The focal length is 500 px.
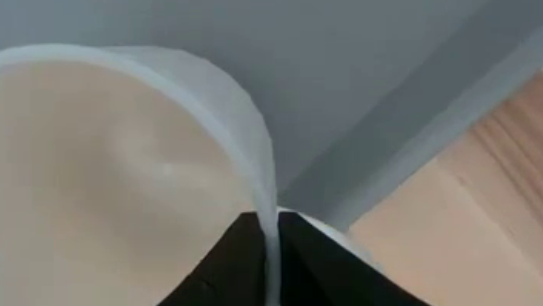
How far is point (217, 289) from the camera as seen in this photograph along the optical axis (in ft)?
0.23

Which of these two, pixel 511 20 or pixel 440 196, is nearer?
pixel 511 20

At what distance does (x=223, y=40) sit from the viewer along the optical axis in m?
0.18

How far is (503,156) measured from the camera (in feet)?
0.59

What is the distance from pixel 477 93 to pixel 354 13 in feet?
0.15

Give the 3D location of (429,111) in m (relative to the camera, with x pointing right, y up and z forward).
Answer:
(0.051, 0.014, 0.167)

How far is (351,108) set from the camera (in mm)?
179

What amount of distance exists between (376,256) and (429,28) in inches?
3.48

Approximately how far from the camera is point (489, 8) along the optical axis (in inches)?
6.39

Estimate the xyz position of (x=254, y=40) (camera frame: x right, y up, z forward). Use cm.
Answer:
(-0.6, 4.0, 17.7)

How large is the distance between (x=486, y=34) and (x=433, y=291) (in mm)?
100

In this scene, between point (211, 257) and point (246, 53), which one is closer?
point (211, 257)

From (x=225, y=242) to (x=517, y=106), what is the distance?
129 mm

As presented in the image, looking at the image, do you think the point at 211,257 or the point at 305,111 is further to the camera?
the point at 305,111

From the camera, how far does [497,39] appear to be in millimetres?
163

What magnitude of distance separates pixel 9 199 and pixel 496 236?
0.543 ft

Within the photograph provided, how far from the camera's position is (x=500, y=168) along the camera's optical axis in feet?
0.60

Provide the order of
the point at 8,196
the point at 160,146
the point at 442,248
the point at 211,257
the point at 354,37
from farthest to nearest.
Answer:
the point at 442,248 → the point at 354,37 → the point at 160,146 → the point at 8,196 → the point at 211,257

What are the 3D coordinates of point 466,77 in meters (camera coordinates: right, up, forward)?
(0.062, 0.024, 0.164)

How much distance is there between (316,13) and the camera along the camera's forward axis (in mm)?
171

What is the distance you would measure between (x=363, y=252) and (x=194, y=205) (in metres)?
0.08

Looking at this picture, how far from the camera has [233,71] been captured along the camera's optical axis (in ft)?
0.60

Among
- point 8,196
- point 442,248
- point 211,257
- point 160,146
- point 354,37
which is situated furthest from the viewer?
point 442,248
